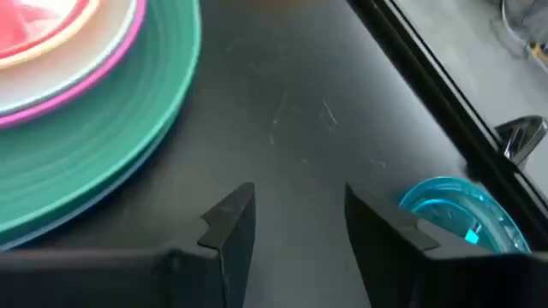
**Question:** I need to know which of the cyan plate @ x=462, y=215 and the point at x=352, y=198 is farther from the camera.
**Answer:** The cyan plate @ x=462, y=215.

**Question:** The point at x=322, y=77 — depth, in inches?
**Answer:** The depth is 10.0 inches.

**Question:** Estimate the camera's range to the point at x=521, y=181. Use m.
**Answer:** The camera is 0.281 metres from the point at x=521, y=181.

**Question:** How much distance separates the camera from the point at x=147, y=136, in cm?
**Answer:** The point at x=147, y=136 sits about 14.6 centimetres away.

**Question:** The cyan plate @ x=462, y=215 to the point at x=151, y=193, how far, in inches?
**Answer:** Somewhere around 10.4 inches.

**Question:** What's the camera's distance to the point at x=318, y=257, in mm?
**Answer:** The point at x=318, y=257 sits about 198 millimetres away.

